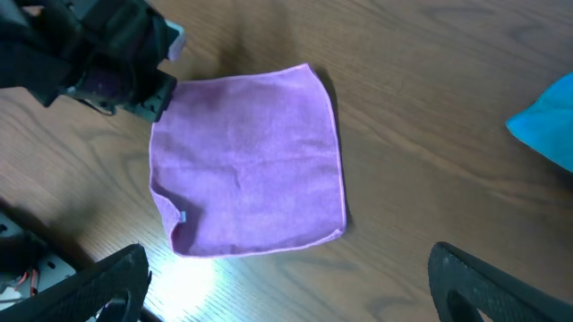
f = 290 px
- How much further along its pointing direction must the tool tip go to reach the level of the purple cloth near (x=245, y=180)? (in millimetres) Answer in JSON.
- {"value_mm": 322}
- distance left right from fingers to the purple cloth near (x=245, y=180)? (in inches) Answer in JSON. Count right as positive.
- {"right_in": -2.4}
